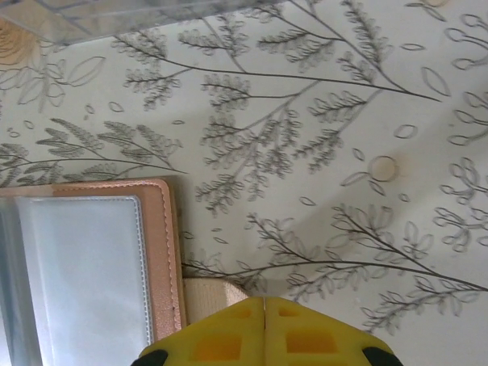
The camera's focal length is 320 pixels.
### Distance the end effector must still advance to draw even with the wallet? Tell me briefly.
Close to 4 cm.

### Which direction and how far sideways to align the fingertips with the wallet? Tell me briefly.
Something like 7 cm left.

